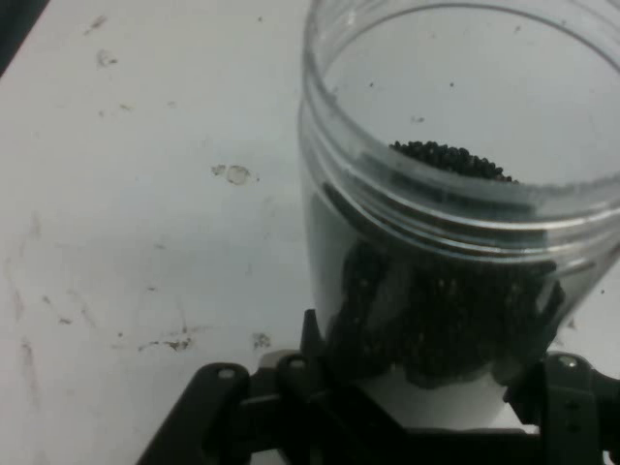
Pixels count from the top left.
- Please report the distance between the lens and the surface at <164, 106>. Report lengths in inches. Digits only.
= 13
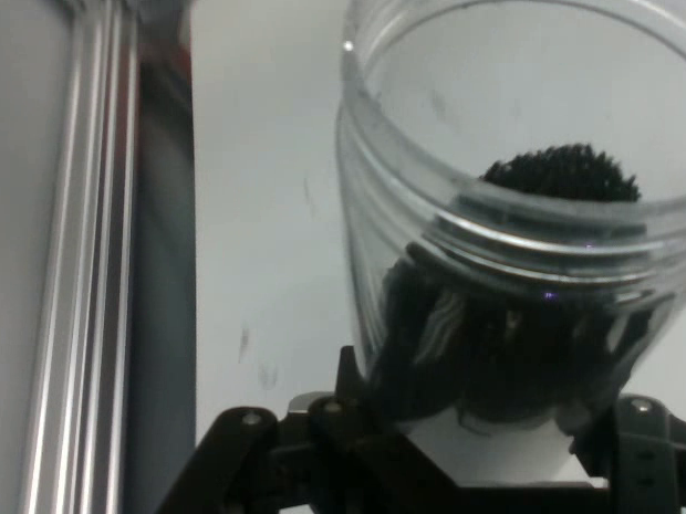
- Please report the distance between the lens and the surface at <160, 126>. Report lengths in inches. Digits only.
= 37
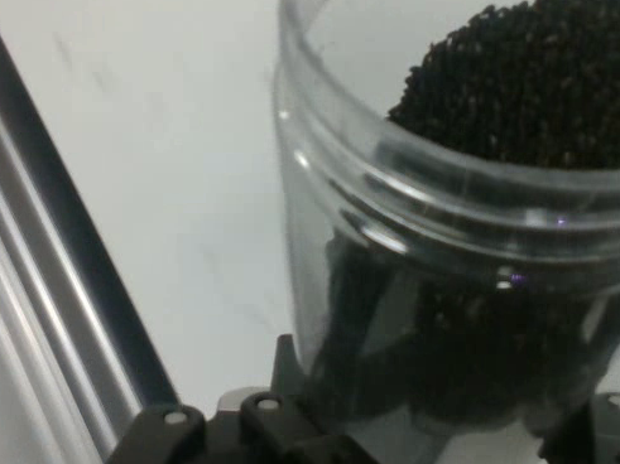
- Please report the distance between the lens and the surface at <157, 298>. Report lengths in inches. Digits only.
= 16
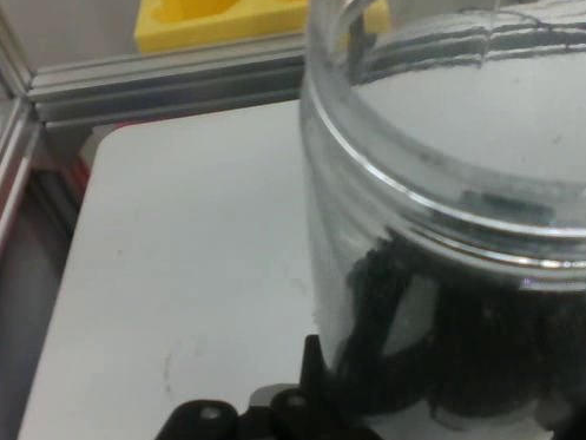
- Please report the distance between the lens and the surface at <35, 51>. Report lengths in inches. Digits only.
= 38
